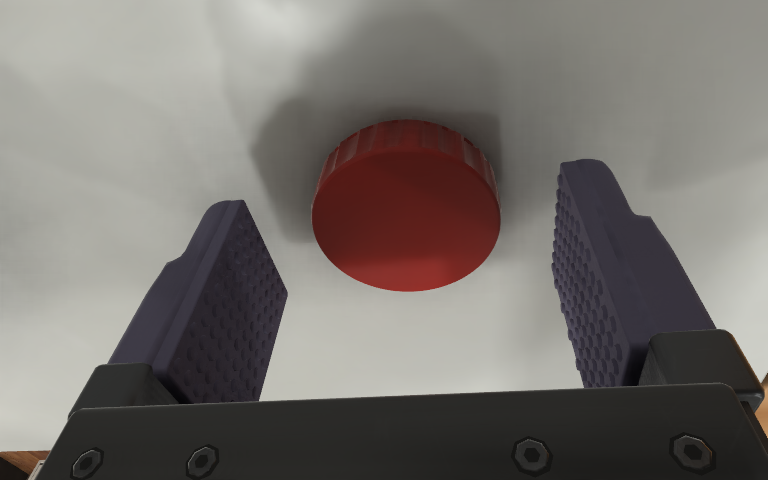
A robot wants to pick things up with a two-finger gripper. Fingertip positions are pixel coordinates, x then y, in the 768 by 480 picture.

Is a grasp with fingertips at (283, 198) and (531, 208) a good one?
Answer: Yes

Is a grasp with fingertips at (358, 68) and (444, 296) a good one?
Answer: Yes

